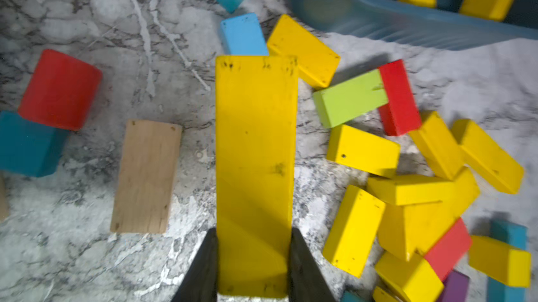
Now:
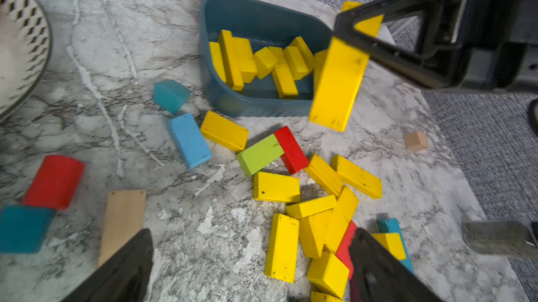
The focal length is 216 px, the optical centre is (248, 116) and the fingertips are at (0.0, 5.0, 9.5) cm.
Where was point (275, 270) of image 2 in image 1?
[338, 258]
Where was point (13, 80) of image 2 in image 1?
out of view
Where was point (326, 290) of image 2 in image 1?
[401, 297]
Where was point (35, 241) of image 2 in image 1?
[42, 165]
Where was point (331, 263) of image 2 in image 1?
[421, 272]
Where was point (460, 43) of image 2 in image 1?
out of view
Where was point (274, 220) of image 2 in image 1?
[350, 194]
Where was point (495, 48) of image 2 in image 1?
out of view
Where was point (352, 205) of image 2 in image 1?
[467, 197]
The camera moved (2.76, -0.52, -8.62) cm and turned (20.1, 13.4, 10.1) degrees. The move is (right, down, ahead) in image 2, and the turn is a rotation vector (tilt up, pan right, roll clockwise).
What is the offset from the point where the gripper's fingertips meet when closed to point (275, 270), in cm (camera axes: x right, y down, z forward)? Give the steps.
In image 1: (338, 258)
Lens distortion: small
Corrected for the turn = (338, 258) rotated by (-20.1, -13.4, -10.1) degrees = (339, 359)
Parallax in y = 359 - 270 = 89 px
Pixels from centre = 359 - 116 = 243 px
Depth = (focal length × move down - pixels from centre × move ahead) / parallax = (216 × (-0.52) - 243 × (-8.62)) / 89 = (-112.32 - (-2094.66)) / 89 = 1982.34 / 89 = 22.3 cm
Right of the camera ≈ 2.7 cm
Down from the camera ≈ 14.9 cm
Offset = (right, down, depth) - fingertips = (2.7, 14.9, 22.3) - (0.0, 5.0, 9.5) = (2.7, 9.9, 12.8) cm
Would closing now pinch that exact spot? no
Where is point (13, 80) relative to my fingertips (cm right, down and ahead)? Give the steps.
In image 1: out of view, so can't triangulate
Depth ≈ 19.6 cm
Right of the camera ≈ -21.4 cm
Down from the camera ≈ -3.1 cm
Offset = (right, down, depth) - fingertips = (-21.4, -3.1, 19.6) - (0.0, 5.0, 9.5) = (-21.4, -8.1, 10.1) cm
Would closing now pinch that exact spot? no
